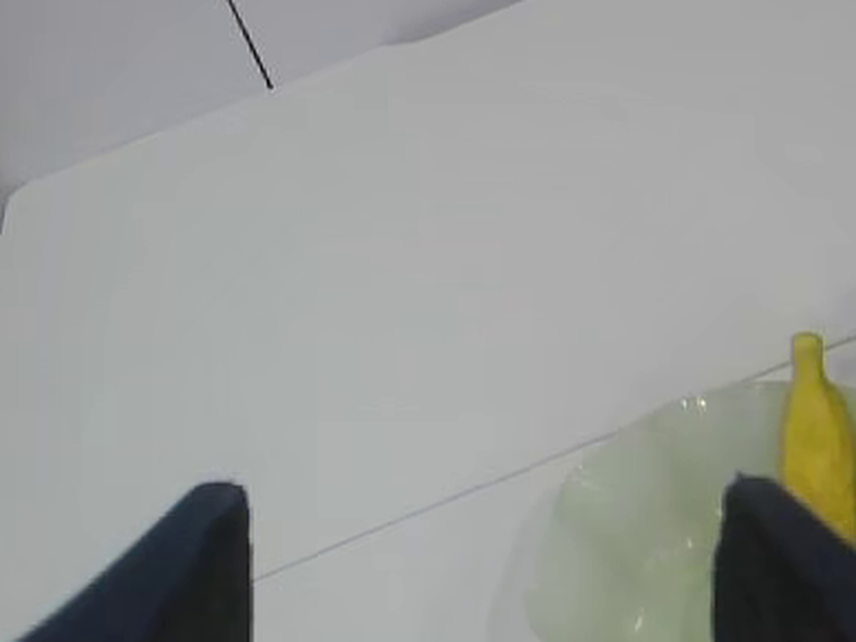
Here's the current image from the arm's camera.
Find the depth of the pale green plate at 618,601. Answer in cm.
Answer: 52.5 cm
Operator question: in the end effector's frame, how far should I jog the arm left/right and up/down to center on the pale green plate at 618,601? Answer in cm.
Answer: right 7.2 cm / down 26.4 cm
